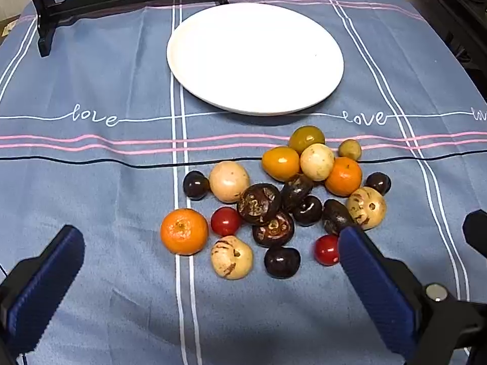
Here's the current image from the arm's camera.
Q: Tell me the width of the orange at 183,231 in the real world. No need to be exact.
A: Somewhere near 4 centimeters.
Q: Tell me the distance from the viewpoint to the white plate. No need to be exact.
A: Approximately 46 centimeters.
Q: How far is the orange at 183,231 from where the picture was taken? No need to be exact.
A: 28 centimeters from the camera.
